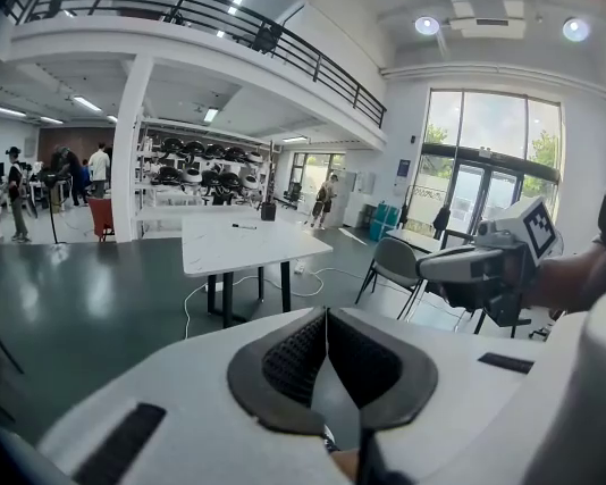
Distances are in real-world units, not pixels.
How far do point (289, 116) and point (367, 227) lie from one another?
12.396ft

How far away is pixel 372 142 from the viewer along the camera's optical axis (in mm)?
3851

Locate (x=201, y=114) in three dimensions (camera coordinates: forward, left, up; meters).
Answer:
(3.120, 2.474, 2.902)

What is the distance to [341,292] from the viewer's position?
182.3 cm

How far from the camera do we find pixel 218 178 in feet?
8.10

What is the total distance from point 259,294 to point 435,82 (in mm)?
6239

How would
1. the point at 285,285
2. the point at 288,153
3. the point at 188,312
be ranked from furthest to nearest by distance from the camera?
the point at 288,153 → the point at 188,312 → the point at 285,285

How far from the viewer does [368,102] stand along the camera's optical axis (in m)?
3.43

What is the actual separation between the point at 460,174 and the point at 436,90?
8.434ft

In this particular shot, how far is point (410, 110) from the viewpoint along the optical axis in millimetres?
3372

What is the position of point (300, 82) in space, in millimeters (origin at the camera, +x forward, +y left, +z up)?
(2136, 120, 2610)

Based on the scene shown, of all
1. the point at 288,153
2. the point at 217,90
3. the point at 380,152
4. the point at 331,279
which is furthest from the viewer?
the point at 288,153

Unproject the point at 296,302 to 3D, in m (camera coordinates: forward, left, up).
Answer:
(1.591, 0.064, -0.566)

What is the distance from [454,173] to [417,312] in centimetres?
380.1

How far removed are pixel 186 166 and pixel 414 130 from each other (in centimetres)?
523.0

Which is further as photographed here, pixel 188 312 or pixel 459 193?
pixel 459 193

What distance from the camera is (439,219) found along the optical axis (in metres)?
3.31

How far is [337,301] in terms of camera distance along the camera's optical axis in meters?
1.67

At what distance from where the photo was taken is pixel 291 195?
609.4cm

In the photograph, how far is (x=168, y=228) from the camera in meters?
2.86

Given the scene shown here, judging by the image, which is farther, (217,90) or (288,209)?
(288,209)

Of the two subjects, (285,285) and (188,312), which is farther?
(188,312)

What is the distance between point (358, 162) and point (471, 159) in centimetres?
321.2
